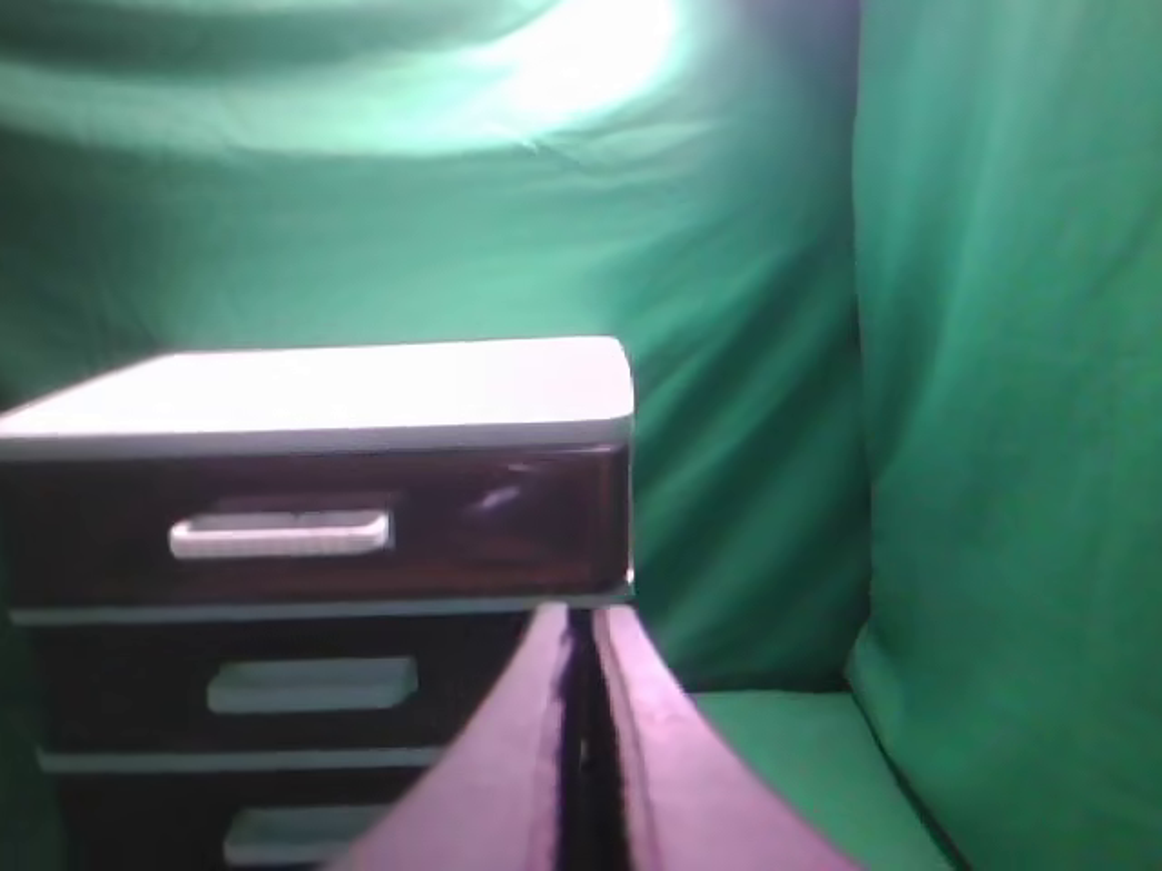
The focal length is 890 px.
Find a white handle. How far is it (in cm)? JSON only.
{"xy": [280, 534], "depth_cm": 43.8}
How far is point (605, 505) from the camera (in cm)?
43.0
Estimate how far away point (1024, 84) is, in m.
0.426
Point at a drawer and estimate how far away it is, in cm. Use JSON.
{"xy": [396, 681], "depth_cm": 45.3}
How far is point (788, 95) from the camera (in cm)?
60.8
